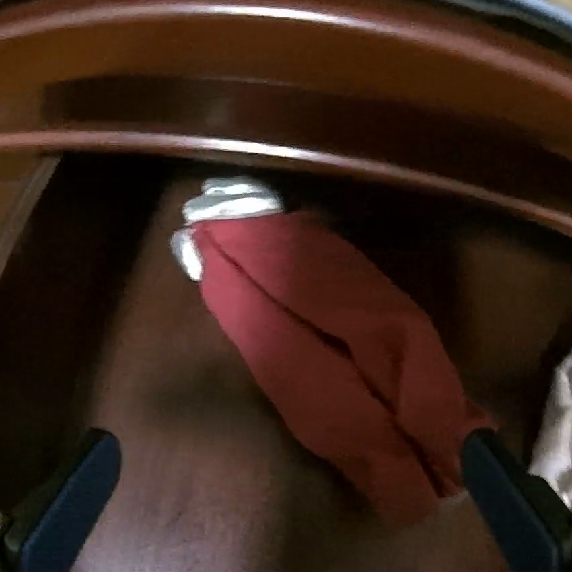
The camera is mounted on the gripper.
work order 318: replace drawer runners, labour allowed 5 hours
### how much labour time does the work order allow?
it allows 5 hours of labour.

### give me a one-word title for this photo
drawer

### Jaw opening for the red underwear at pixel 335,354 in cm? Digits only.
6.3

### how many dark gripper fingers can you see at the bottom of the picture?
there are two gripper fingers in view.

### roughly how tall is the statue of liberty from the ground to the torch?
about 93 metres

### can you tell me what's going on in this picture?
a robot or hand-held gripper is looking down into a brown wooden drawer. a piece of red cloth lies inside with something shiny and silvery-white at one end, and a bit of pale crumpled material shows at the right edge.

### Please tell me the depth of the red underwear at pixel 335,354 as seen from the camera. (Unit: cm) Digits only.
13.5

